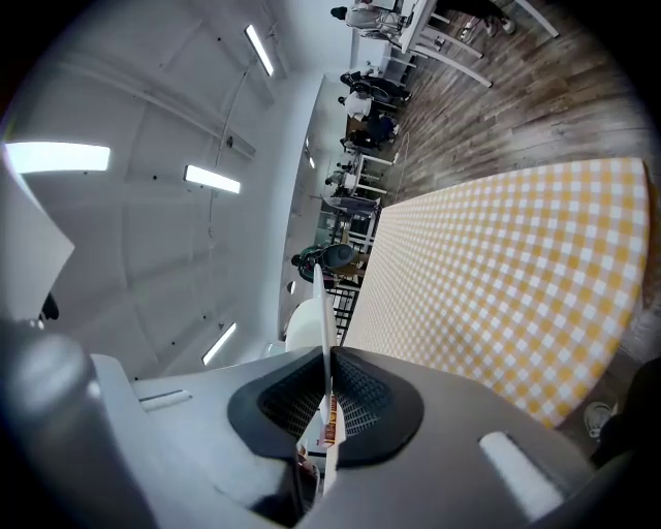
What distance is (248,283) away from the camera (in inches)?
159.05

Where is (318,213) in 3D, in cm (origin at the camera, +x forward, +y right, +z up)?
(519.3, -37.2, 188.0)

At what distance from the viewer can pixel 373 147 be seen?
155.55 inches

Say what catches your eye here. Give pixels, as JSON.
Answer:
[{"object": "plate", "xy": [322, 300]}]

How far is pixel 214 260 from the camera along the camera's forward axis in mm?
3103

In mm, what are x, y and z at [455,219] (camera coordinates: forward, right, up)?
(231, 231, 88)

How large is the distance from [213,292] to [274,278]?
1.57m

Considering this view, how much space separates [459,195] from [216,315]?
15.384ft

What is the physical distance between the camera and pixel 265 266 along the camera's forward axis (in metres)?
3.91

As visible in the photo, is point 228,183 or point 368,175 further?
point 368,175

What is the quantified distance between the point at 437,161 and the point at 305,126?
319.8 cm

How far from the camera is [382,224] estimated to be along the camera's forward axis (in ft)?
2.31

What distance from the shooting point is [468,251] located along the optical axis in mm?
195

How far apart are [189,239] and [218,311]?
6.792 feet

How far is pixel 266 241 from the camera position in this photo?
371.8 centimetres

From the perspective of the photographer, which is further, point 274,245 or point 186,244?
point 274,245

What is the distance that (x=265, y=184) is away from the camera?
332.2 centimetres

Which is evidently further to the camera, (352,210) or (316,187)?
(316,187)
